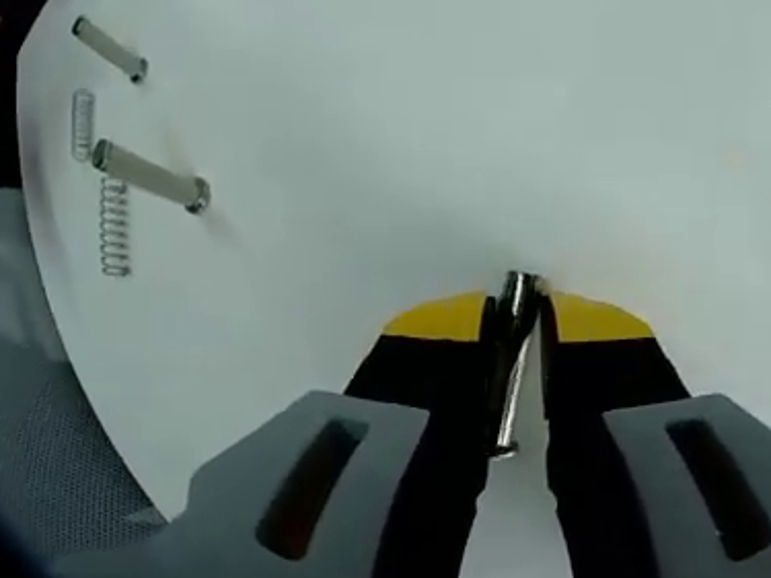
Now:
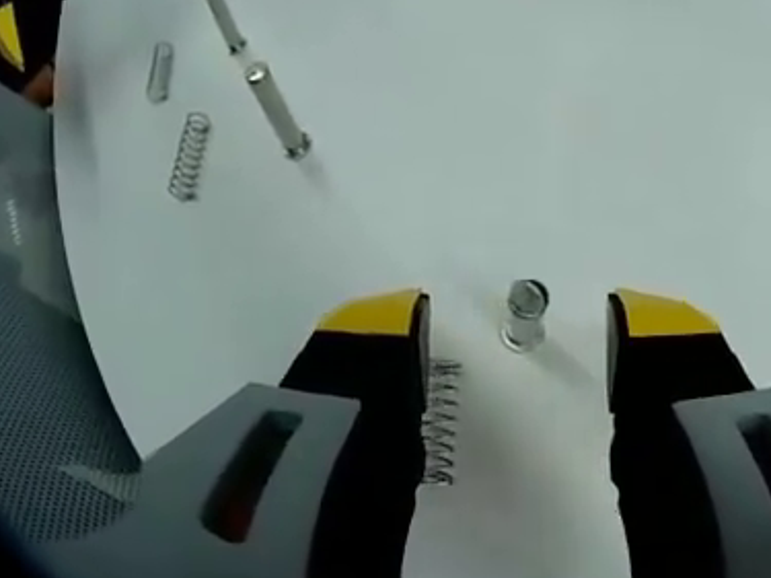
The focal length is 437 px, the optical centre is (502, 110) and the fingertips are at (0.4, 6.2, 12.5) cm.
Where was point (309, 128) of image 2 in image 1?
[206, 173]
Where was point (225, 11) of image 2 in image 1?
[112, 45]
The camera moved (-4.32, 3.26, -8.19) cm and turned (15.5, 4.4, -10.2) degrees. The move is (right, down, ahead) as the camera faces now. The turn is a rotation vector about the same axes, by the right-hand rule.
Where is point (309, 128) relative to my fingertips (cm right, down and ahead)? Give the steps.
In image 1: (206, 173)
Lens distortion: too large to triangulate
Depth by eye ≈ 22.5 cm
Right of the camera ≈ -10.7 cm
Down from the camera ≈ 1.0 cm
From the fingertips = (right, down, depth) − fingertips = (-10.7, 1.0, 22.5) − (0.4, 6.2, 12.5) = (-11.1, -5.2, 10.0) cm
Between the fingers? no
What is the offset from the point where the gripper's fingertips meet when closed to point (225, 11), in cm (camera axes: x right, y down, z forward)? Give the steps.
In image 1: (112, 45)
Lens distortion: too large to triangulate
Depth by eye ≈ 24.2 cm
Right of the camera ≈ -18.3 cm
Down from the camera ≈ -6.5 cm
From the fingertips = (right, down, depth) − fingertips = (-18.3, -6.5, 24.2) − (0.4, 6.2, 12.5) = (-18.7, -12.7, 11.7) cm
Between the fingers? no
